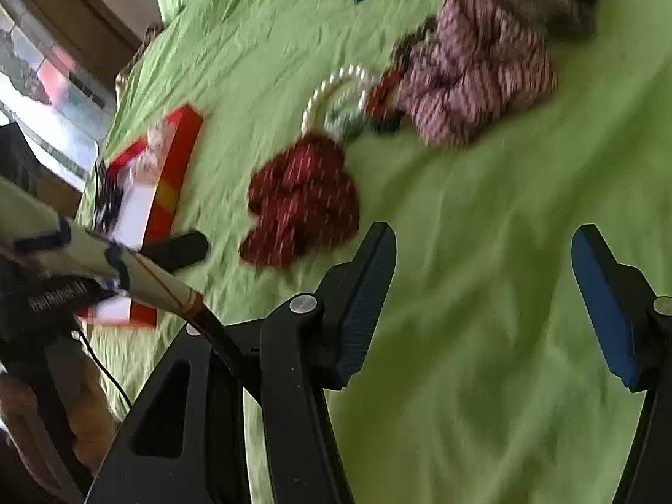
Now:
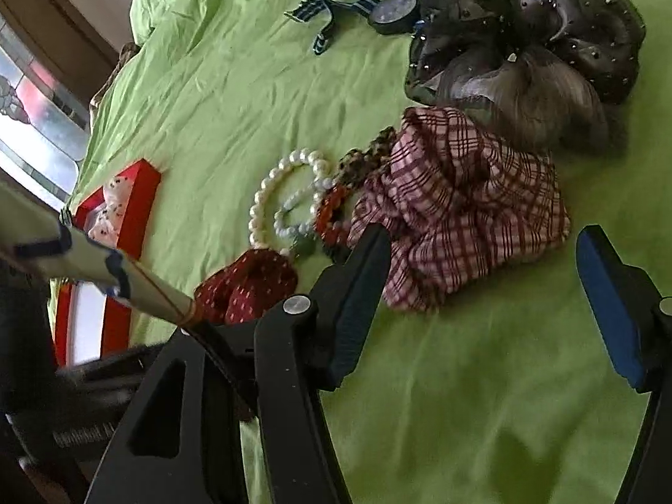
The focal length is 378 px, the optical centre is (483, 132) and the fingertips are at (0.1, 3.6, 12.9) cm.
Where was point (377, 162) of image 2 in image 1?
[423, 36]
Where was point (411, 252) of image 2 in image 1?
[445, 95]
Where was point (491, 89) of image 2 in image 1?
out of view
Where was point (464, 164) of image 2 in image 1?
[484, 24]
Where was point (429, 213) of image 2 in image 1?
[460, 59]
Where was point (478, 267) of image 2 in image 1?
[493, 97]
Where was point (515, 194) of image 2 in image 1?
[517, 50]
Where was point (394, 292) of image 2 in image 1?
[430, 131]
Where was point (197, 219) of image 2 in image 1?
[247, 136]
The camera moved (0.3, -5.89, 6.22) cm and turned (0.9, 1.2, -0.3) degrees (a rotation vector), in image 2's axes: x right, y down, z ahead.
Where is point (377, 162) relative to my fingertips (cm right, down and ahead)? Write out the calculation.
Match in image 1: (423, 36)
Lens distortion: small
With the camera's turn undone = (423, 36) rotated by (-0.9, -1.2, 0.3) degrees = (416, 42)
Shift in y = 42 - 162 = -120 px
Pixels from centre = 42 - 132 = -90 px
Depth = (focal length * move down - pixels from centre * move ahead) / shift = (378 * (-5.89) - (-90) * 6.22) / (-120) = (-2226.42 - (-559.8)) / (-120) = -1666.62 / (-120) = 13.9 cm
Right of the camera = (x - centre x) * depth / focal length = (377 - 483) * 13.9 / 378 = -3.9 cm
Down from the camera = (y - centre y) * depth / focal length = (162 - 132) * 13.9 / 378 = 1.1 cm
From the fingertips = (right, down, depth) - fingertips = (-3.9, 1.1, 13.9) - (0.1, 3.6, 12.9) = (-4.0, -2.5, 1.0) cm
Between the fingers? no
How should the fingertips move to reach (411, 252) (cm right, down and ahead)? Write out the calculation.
Match in image 1: (445, 95)
Lens distortion: small
With the camera's turn undone = (445, 95) rotated by (-0.9, -1.2, 0.3) degrees = (437, 101)
Shift in y = 101 - 252 = -151 px
Pixels from centre = 101 - 132 = -31 px
Depth = (focal length * move down - pixels from centre * move ahead) / shift = (378 * (-5.89) - (-31) * 6.22) / (-151) = (-2226.42 - (-192.82)) / (-151) = -2033.6 / (-151) = 13.5 cm
Right of the camera: about -2.7 cm
Down from the camera: about 4.5 cm
From the fingertips = (right, down, depth) - fingertips = (-2.7, 4.5, 13.5) - (0.1, 3.6, 12.9) = (-2.8, 0.9, 0.6) cm
Between the fingers? maybe
